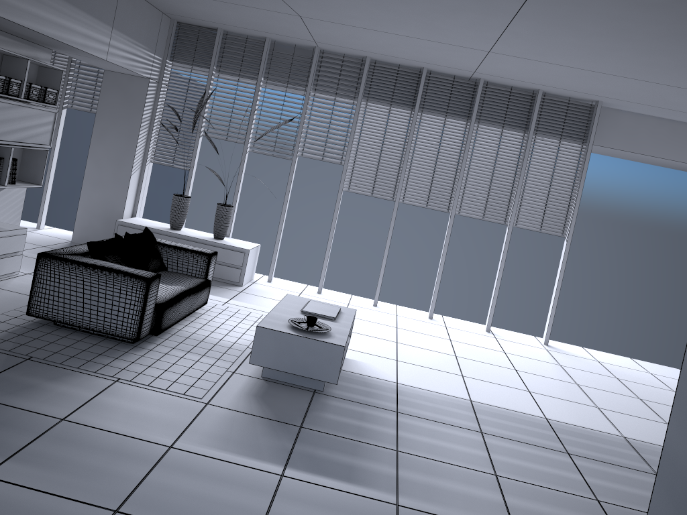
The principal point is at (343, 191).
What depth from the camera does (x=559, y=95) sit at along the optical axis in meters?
7.36

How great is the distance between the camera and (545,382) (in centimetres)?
568

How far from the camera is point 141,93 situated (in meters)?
7.40

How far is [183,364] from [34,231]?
14.8 feet

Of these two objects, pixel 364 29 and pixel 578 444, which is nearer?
pixel 578 444

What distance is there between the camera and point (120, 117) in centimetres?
743

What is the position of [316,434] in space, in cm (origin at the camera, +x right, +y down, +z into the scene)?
(-16, 147, 358)

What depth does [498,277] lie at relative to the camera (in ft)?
24.0

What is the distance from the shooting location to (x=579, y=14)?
4283 mm

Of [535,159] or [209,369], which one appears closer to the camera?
[209,369]

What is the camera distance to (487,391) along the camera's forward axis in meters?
5.06

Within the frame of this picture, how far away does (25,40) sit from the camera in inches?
231

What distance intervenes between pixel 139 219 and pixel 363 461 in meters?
5.10

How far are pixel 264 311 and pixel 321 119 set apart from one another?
268 centimetres

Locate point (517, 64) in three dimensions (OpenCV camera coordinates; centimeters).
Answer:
(183, -133, 621)

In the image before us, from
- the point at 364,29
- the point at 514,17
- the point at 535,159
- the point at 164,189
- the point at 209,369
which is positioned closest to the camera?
the point at 209,369

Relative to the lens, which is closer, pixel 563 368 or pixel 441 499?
pixel 441 499

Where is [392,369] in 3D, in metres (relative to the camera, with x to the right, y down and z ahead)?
(0.42, 1.54, 5.10)

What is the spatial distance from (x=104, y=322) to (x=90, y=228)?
353 centimetres

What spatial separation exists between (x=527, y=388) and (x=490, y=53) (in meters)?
3.25

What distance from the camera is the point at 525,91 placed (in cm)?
739

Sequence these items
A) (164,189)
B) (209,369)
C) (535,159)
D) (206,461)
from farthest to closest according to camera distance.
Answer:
(164,189) → (535,159) → (209,369) → (206,461)

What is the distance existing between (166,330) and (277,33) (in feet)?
12.8
